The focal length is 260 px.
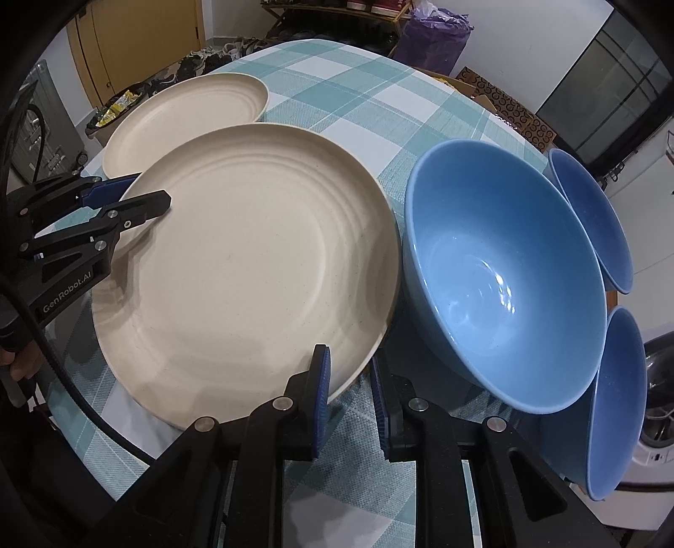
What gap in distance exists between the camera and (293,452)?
63 millimetres

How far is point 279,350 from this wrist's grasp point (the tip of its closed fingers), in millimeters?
40

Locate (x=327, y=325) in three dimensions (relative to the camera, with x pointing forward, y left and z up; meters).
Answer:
(0.137, 0.012, -0.019)

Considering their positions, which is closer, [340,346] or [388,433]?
[388,433]

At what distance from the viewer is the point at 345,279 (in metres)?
0.145

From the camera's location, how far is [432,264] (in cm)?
17.9

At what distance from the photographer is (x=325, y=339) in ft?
0.440

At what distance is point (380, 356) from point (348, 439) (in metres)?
0.072

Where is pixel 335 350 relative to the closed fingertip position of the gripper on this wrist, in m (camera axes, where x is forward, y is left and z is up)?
(0.001, 0.008, 0.006)

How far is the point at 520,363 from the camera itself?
143mm

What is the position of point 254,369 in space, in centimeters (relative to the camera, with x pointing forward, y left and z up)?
(13.0, 5.2, -4.3)

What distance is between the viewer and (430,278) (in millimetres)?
177

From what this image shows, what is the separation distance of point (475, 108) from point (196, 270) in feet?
1.478

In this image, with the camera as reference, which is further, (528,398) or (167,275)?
(167,275)

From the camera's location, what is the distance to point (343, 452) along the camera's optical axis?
0.454 feet

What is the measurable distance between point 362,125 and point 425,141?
0.232 ft

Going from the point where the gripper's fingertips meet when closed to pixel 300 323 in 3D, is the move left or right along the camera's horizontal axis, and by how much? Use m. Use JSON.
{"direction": "left", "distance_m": 0.028}

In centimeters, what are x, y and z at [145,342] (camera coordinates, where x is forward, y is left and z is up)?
(12.4, 13.1, -3.3)

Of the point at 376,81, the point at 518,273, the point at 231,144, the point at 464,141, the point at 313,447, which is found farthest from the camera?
the point at 376,81

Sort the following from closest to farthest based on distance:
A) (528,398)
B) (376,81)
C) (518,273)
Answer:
(528,398) → (518,273) → (376,81)

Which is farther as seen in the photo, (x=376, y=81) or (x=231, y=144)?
(x=376, y=81)

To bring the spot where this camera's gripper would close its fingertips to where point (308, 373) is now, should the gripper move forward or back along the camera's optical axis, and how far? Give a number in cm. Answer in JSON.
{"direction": "back", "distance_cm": 3.2}

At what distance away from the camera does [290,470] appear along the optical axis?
0.129 metres

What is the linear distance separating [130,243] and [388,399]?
189 mm

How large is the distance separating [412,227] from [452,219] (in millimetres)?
103

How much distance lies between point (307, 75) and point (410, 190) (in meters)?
0.309

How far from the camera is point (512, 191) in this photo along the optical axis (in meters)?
0.154
